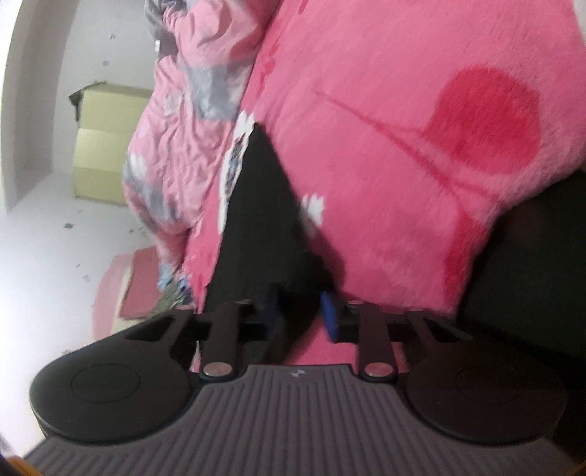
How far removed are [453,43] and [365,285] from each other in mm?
120

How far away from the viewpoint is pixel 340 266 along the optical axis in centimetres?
14.2

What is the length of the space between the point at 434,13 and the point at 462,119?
67 millimetres

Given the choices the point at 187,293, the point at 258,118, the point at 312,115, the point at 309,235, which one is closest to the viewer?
the point at 309,235

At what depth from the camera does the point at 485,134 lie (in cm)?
7.6

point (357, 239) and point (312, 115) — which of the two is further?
point (312, 115)

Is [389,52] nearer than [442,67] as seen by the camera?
No

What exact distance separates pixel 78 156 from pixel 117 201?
0.620 meters

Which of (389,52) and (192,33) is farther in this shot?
(192,33)

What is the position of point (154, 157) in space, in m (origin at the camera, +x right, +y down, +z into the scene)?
(-0.553, -0.258, 0.929)

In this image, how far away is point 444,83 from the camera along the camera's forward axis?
9.1 centimetres

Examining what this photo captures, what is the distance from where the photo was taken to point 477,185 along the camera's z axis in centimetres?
8.0

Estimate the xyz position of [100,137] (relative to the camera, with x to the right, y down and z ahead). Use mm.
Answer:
(-1718, -765, 1839)

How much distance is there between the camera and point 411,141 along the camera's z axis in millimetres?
108

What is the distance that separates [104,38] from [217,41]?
2417 millimetres

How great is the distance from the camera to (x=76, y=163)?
1.816 meters

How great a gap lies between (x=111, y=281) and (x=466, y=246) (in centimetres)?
197.4

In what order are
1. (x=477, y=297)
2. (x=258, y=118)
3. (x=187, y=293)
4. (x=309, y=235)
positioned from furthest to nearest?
(x=187, y=293), (x=258, y=118), (x=309, y=235), (x=477, y=297)

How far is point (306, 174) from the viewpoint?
0.635 ft

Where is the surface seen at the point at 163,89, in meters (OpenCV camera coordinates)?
(-0.480, -0.483, 0.808)

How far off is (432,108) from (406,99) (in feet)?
0.057

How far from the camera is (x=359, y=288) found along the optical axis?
127 mm

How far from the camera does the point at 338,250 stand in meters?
0.145
